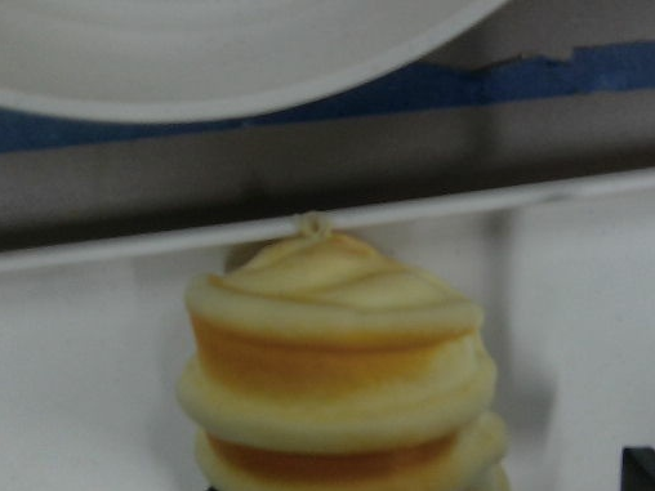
<question>How big is the sideways gap from the hand to the white bowl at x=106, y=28, and which way? Roughly is fine.</question>
<answer>left by 6 centimetres</answer>
<question>Where is the white bowl vertically relative to where my hand is pointing, in the wrist camera image? Roughly is fine.</question>
<answer>up by 10 centimetres</answer>
